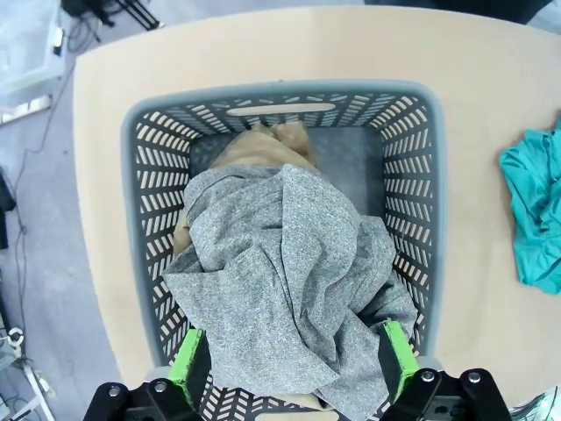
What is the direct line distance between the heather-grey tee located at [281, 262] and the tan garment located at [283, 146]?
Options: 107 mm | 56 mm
107 mm
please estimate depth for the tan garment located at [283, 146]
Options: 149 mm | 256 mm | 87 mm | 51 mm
256 mm
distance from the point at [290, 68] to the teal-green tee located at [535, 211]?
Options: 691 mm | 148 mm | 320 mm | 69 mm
320 mm
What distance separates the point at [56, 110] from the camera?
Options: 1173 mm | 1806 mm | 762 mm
1173 mm
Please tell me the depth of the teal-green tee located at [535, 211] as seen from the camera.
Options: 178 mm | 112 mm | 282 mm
282 mm
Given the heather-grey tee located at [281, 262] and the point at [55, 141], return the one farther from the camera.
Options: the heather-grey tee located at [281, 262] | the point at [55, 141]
the point at [55, 141]
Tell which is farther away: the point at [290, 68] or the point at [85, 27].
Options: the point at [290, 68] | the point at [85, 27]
the point at [85, 27]
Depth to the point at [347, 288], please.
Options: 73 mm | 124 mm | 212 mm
212 mm
